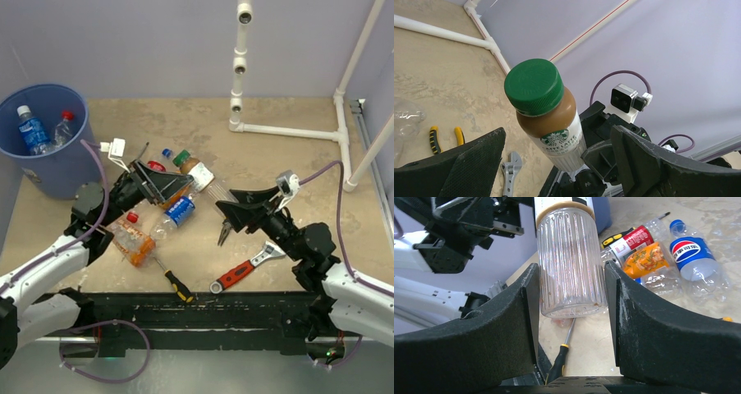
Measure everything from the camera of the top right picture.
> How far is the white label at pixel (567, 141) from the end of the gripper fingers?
1.5 cm away.
